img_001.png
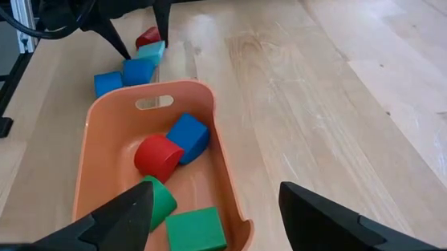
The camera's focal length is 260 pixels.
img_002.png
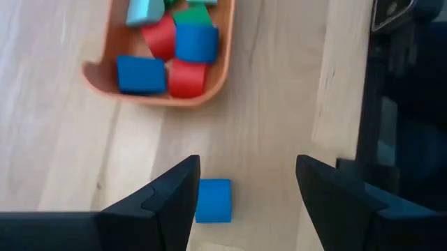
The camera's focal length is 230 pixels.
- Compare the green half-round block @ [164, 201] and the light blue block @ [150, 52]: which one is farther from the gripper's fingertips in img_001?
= light blue block
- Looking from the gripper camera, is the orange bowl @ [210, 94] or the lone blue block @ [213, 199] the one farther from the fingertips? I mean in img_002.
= lone blue block
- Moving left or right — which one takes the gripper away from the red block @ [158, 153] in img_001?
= right
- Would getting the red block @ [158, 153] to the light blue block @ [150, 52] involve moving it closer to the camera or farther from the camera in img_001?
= farther
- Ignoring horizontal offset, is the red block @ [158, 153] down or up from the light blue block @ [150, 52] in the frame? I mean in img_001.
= down
